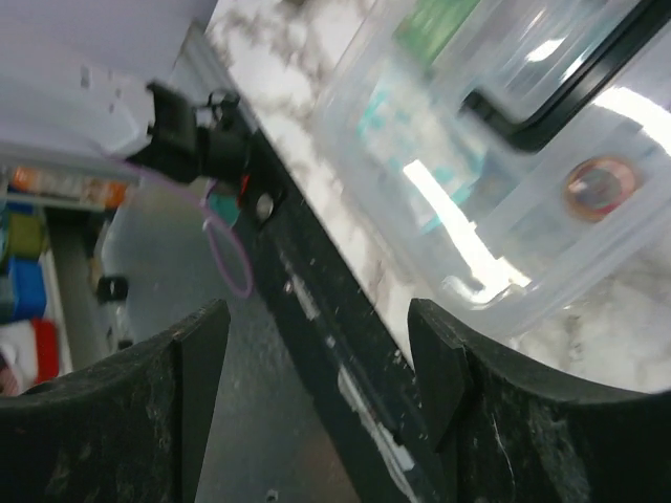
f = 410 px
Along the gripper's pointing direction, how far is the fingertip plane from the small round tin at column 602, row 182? About 2.8 cm
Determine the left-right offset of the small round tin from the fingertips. Right: 10.1 cm
